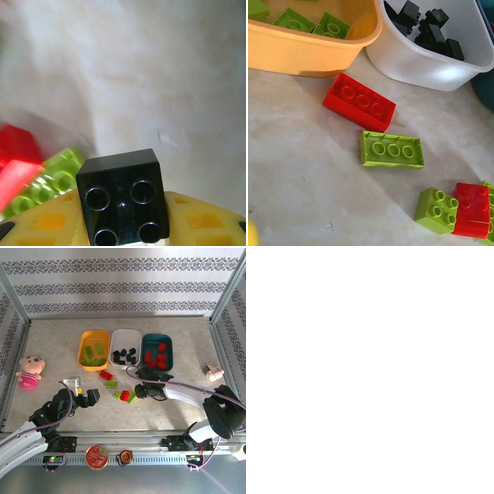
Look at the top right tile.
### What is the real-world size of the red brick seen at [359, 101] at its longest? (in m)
It measures roughly 0.064 m.

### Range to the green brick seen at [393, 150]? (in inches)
Looks like 10.3 in.

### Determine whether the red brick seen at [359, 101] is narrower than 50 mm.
Yes.

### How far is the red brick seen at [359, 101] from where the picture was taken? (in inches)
It's 10.1 in away.

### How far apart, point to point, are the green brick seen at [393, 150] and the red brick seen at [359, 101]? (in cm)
I get 5.7 cm.

